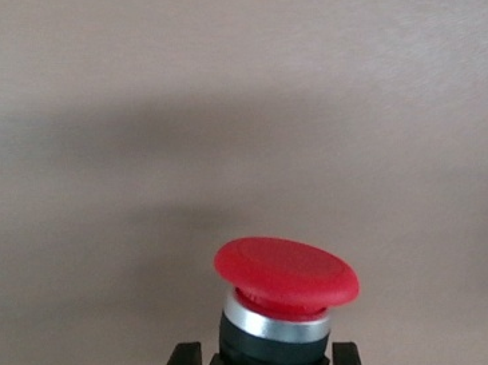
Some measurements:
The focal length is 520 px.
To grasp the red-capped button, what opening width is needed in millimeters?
I'd put it at 36 mm.

